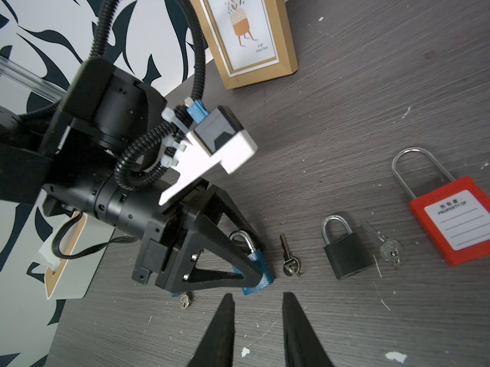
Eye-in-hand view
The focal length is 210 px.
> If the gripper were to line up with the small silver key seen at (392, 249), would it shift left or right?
Right
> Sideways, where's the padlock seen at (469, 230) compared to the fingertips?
136 mm right
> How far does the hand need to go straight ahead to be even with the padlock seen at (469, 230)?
About 42 mm
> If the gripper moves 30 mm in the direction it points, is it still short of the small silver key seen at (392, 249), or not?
Yes
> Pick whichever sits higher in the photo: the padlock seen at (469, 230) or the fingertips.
The padlock seen at (469, 230)
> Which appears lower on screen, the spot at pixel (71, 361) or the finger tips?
The spot at pixel (71, 361)
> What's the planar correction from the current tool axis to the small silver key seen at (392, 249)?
109 mm right; 30 mm down
